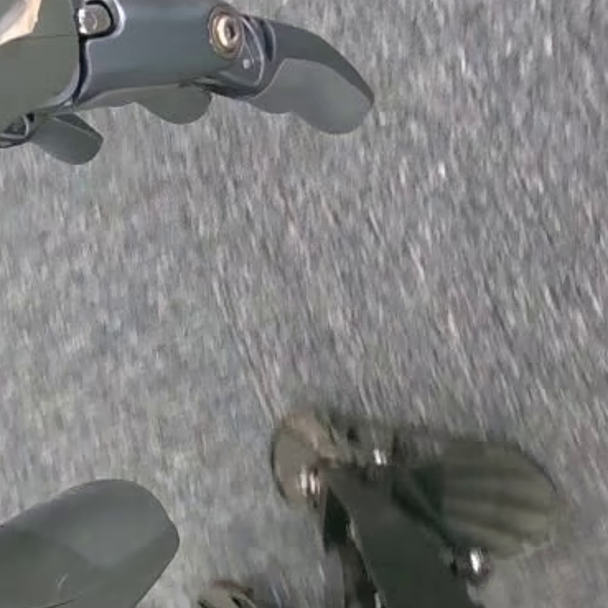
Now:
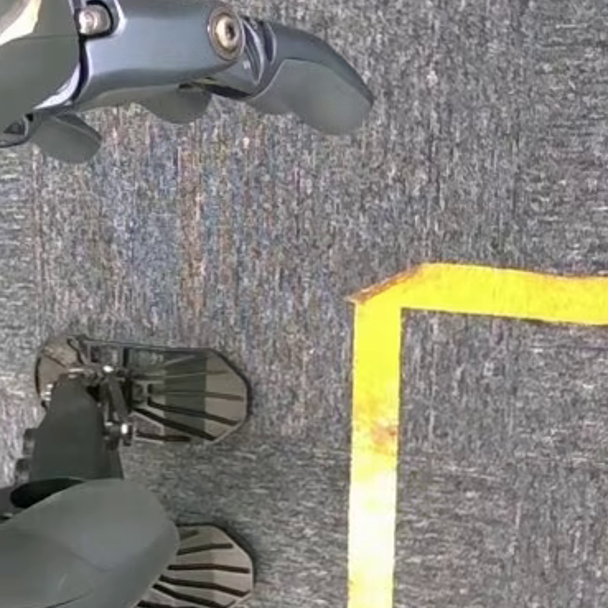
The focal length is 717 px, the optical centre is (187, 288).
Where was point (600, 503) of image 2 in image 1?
out of view
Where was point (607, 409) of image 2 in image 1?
out of view
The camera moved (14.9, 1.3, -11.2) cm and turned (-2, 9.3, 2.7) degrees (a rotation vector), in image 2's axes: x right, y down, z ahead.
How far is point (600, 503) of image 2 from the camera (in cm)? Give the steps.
In image 1: out of view, so can't triangulate
Estimated depth ≈ 51.3 cm
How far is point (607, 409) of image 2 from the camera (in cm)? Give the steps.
In image 1: out of view, so can't triangulate
Estimated depth ≈ 50.2 cm
